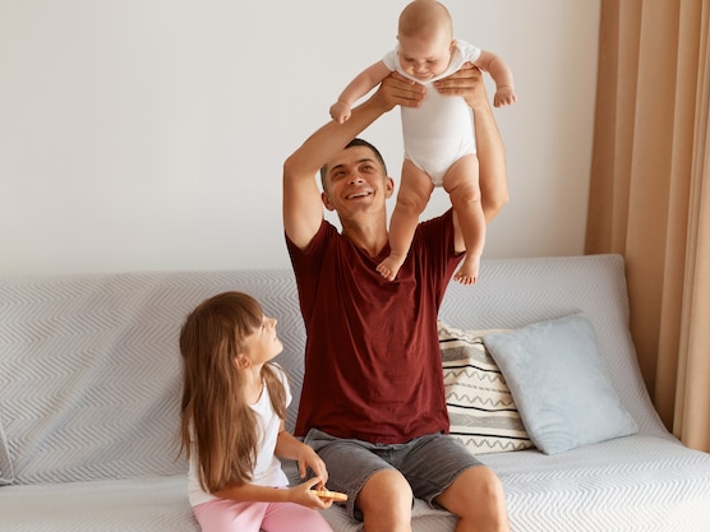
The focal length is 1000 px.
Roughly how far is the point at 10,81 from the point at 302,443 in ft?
4.29

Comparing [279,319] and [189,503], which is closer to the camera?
[189,503]

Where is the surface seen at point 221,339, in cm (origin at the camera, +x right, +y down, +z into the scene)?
(-26, 15, 198)

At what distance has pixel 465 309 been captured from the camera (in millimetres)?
2753

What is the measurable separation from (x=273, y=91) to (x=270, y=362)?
0.96 meters

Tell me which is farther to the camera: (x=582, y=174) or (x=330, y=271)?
(x=582, y=174)

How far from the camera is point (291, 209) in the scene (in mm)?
2128

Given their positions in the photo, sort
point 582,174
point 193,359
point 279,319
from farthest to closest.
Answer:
point 582,174
point 279,319
point 193,359

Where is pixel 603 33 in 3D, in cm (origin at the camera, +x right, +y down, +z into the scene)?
(80, -75, 322)

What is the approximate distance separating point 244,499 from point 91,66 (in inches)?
53.2

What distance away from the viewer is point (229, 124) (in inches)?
112

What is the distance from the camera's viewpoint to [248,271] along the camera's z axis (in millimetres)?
2609

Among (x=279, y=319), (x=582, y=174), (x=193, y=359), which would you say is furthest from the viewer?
(x=582, y=174)

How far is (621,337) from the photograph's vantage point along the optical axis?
2889mm

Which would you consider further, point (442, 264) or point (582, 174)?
point (582, 174)

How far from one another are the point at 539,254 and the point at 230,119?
3.71ft

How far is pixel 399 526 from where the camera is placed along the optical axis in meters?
1.93

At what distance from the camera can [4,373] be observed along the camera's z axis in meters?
2.38

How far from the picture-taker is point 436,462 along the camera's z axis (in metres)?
2.11

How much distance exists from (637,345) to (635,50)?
2.95ft

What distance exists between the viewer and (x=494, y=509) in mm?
1999

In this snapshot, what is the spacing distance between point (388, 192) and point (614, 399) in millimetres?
902

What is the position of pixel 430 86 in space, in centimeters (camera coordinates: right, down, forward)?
(13, -32, 176)
